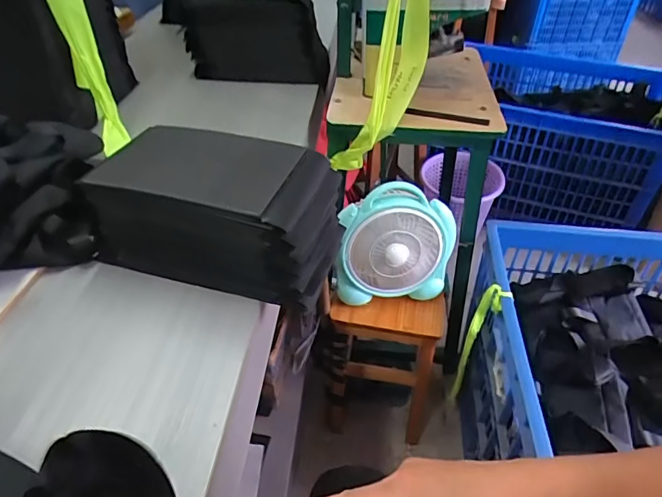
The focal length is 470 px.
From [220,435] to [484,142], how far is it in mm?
700

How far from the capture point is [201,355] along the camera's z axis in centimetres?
49.6

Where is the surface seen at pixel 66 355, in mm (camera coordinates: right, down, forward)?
(-278, 112, 497)

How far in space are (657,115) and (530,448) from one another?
137.9cm

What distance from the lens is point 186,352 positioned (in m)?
0.50

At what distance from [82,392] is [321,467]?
2.499 ft

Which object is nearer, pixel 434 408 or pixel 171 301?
pixel 171 301

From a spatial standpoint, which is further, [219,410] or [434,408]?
[434,408]

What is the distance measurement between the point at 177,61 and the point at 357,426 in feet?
3.08

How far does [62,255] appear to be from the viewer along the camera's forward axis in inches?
23.36

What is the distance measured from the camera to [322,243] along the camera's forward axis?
57.3 cm

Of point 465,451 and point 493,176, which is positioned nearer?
point 465,451

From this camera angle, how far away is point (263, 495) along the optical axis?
34.97 inches

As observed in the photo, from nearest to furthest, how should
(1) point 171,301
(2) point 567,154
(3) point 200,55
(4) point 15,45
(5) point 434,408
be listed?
1. (1) point 171,301
2. (4) point 15,45
3. (3) point 200,55
4. (5) point 434,408
5. (2) point 567,154

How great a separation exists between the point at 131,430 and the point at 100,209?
0.835 ft

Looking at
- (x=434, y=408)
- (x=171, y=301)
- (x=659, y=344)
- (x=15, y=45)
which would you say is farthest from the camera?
(x=434, y=408)

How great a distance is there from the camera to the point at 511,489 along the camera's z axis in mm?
300

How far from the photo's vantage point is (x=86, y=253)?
60.7cm

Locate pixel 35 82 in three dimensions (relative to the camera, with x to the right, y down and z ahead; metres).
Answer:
(-0.480, -0.269, 0.768)

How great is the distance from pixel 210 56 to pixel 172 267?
0.64 m

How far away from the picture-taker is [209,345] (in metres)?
0.50

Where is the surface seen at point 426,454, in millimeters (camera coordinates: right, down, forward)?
(227, 487, 1119)

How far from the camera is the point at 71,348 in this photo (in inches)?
19.68
